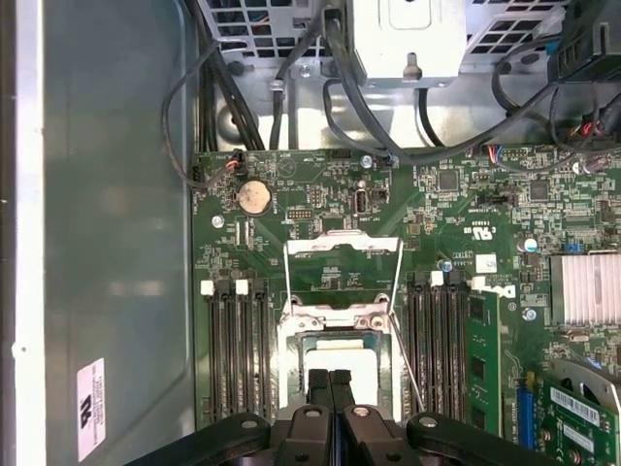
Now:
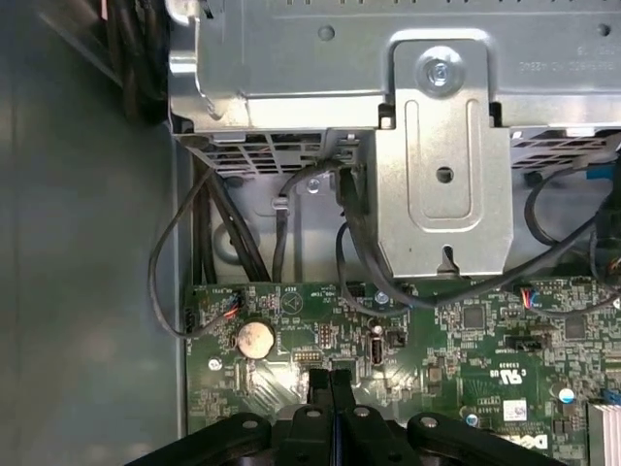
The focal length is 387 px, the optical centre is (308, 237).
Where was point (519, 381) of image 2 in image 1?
[490, 237]
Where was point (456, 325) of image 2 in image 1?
[433, 187]
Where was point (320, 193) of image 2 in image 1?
[312, 78]
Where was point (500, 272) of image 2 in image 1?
[456, 74]
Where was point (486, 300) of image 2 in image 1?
[459, 165]
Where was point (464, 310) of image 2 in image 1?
[440, 174]
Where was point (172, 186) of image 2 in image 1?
[181, 61]
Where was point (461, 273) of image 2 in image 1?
[423, 75]
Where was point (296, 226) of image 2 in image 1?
[290, 109]
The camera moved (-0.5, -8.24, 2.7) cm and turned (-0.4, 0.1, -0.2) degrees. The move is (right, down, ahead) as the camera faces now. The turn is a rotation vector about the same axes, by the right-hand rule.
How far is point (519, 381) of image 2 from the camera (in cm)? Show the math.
Same point in image 1: (490, 237)
Lens distortion: small
Corrected for the turn = (490, 237) rotated by (0.4, -0.1, 0.2) degrees = (489, 235)
Shift in y = 235 - 381 = -146 px
Pixels from centre = 235 - 237 = -2 px
Depth = (focal length * move down - pixels from centre * move ahead) / shift = (387 * (-8.24) - (-2) * 2.7) / (-146) = (-3188.88 - (-5.4)) / (-146) = -3183.48 / (-146) = 21.8 cm
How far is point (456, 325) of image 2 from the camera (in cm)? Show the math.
Same point in image 1: (433, 187)
Lens distortion: small
Corrected for the turn = (433, 187) rotated by (0.4, -0.1, 0.2) degrees = (433, 185)
Shift in y = 185 - 325 = -140 px
Pixels from centre = 185 - 237 = -52 px
Depth = (focal length * move down - pixels from centre * move ahead) / shift = (387 * (-8.24) - (-52) * 2.7) / (-140) = (-3188.88 - (-140.4)) / (-140) = -3048.48 / (-140) = 21.8 cm
